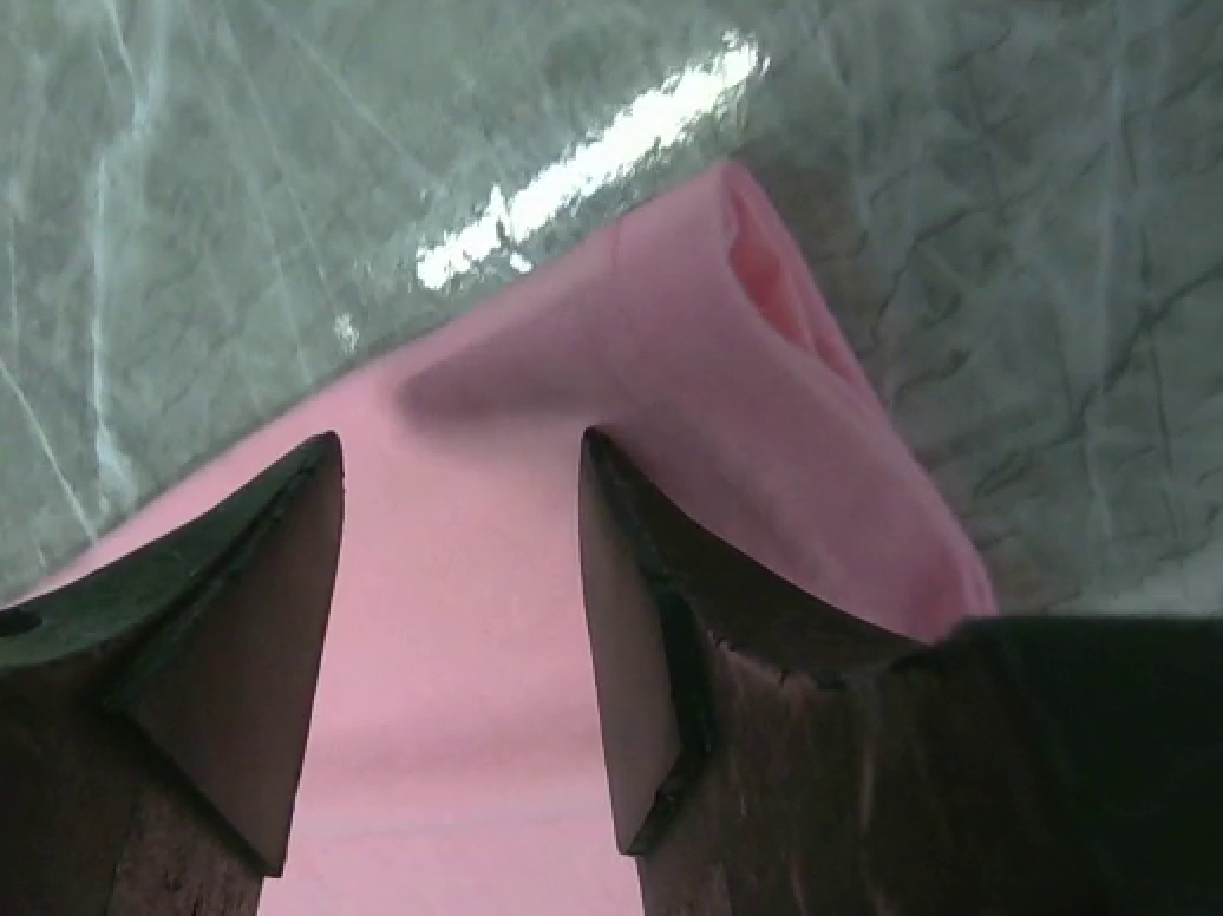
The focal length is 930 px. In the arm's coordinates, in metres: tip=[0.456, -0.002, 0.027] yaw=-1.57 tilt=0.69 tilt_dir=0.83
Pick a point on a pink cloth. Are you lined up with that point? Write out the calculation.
Pink cloth: at (454, 796)
Where the gripper would land if lowered vertically: (496, 428)
Error right in the picture: about -0.013 m
Error up in the picture: about -0.102 m
Picture right, in the arm's axes = (cos(yaw), sin(yaw)) = (cos(-1.57), sin(-1.57)) = (0.001, -1.000)
Picture up, in the arm's axes = (-sin(yaw), cos(yaw)) = (1.000, 0.001)
Move = error right * picture right + error up * picture up = -0.013 * (0.001, -1.000) + (-0.102) * (1.000, 0.001) = (-0.102, 0.013) m
Target = tip + move = (0.456, -0.002) + (-0.102, 0.013) = (0.354, 0.011) m
Length of the move = sqrt((-0.102)^2 + 0.013^2) = 0.103 m
Lined up (within 0.02 m)? 0.103 >= 0.02, so no
